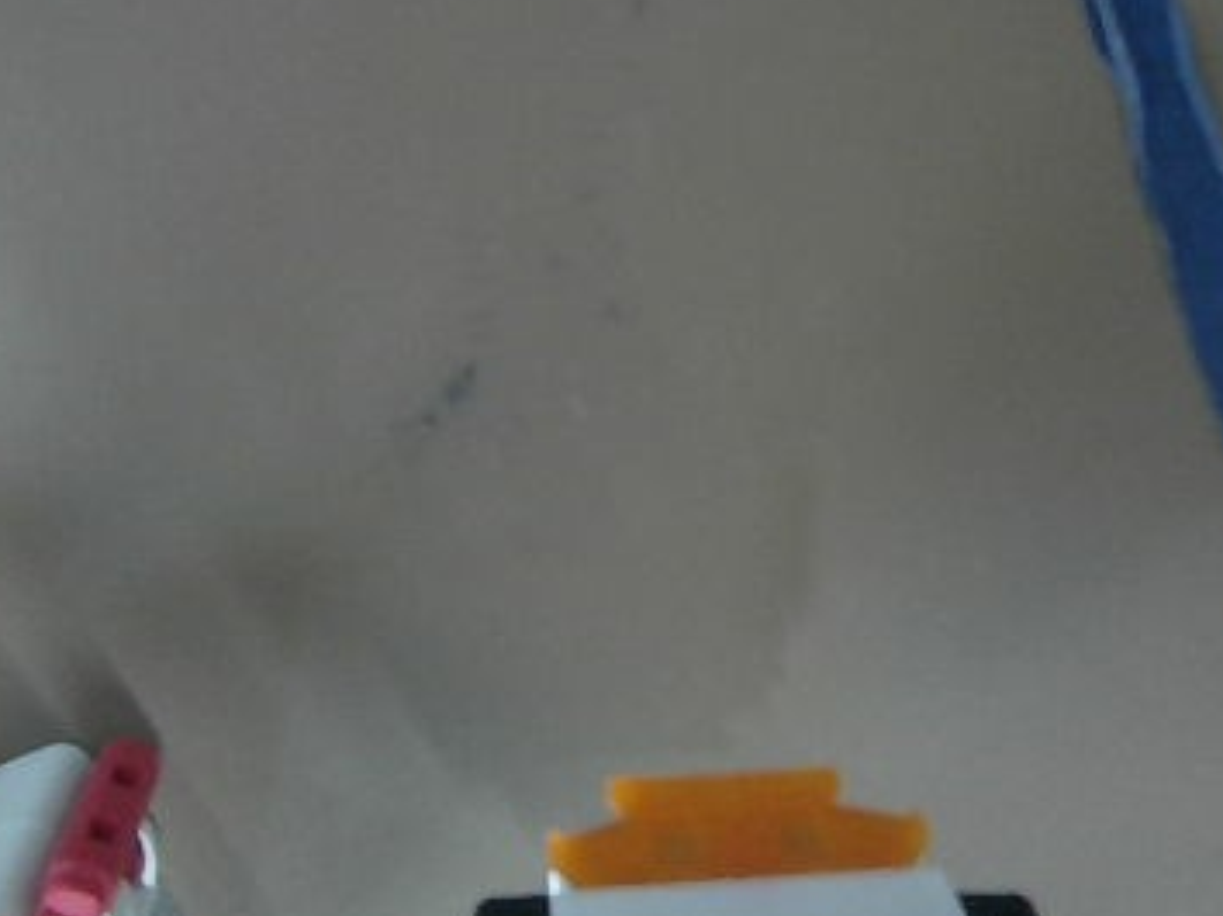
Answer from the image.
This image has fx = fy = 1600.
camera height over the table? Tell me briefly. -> It's 17.4 centimeters up.
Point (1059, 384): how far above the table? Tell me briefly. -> It's 0.0 centimeters up.
